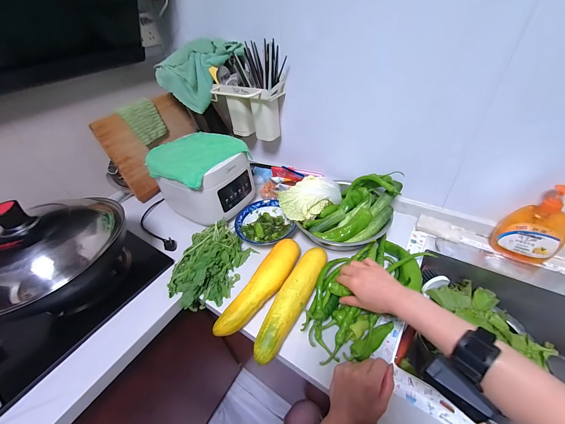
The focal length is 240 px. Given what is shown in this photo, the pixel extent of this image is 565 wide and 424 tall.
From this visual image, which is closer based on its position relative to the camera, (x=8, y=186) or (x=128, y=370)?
(x=128, y=370)

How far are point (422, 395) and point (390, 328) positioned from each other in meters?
0.11

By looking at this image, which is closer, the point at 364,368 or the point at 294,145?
the point at 364,368

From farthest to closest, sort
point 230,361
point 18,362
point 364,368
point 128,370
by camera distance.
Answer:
point 230,361, point 18,362, point 128,370, point 364,368

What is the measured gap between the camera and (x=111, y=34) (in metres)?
0.91

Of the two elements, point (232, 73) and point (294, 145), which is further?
point (294, 145)

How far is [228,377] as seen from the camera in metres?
1.00

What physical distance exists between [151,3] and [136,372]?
1.03 metres

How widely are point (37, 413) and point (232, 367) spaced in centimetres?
71.1

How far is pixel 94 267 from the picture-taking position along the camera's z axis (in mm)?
471

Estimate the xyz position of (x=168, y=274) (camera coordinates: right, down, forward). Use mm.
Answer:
(-291, 160, 608)

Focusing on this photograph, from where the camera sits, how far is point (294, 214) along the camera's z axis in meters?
0.62

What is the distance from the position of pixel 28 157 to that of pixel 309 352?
0.96 metres

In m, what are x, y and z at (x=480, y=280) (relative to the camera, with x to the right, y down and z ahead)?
(0.474, 0.163, 0.569)

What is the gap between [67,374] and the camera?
0.46 m

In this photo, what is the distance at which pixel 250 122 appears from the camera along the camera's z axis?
30.43 inches

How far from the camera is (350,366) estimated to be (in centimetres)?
39.4

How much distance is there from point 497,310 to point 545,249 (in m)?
0.17

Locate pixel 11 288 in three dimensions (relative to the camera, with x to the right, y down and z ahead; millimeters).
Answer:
(-483, 137, 425)

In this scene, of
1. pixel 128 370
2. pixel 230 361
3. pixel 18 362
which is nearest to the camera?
pixel 128 370

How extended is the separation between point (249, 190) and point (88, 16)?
0.89 metres

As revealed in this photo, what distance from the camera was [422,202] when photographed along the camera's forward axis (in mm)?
680

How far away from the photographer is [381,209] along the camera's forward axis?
2.003 feet
